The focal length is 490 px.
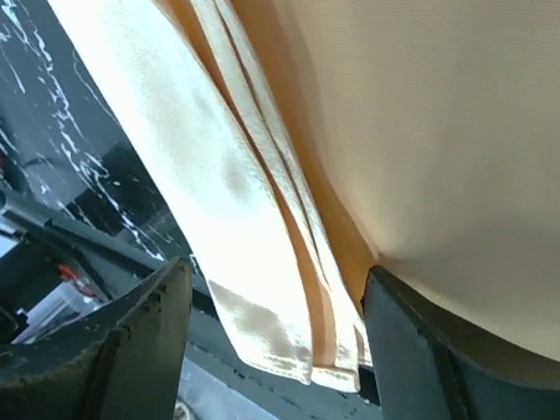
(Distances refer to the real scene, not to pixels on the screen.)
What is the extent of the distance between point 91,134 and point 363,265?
0.516 feet

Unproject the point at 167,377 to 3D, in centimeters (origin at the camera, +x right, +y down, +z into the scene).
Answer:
(-2.8, 4.1, 12.0)

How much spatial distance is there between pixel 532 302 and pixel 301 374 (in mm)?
97

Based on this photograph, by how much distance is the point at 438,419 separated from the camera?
80 millimetres

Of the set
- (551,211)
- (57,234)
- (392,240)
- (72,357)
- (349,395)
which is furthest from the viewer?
(57,234)

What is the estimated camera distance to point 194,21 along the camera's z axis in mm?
116

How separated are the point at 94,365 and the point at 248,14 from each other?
8.1 centimetres

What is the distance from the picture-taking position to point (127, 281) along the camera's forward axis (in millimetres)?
406

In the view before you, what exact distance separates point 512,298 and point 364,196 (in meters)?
0.044

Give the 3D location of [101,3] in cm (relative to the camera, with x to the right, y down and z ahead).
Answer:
(-4.7, -5.4, 12.7)

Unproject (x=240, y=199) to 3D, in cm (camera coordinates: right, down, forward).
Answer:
(-1.2, -0.3, 14.9)

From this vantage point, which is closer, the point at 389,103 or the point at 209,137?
the point at 389,103

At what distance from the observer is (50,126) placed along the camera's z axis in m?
0.266

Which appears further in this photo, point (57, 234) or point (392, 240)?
point (57, 234)

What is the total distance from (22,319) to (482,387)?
52.6 cm

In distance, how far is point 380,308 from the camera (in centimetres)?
12.5

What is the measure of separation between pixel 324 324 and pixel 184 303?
0.054 metres

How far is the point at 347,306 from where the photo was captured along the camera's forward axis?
0.506ft

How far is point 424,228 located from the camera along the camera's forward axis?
12.2cm

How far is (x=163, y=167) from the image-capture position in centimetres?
16.0

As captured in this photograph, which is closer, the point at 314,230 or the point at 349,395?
the point at 314,230

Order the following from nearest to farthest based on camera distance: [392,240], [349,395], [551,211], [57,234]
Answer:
[551,211], [392,240], [349,395], [57,234]

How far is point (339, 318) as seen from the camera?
163 mm
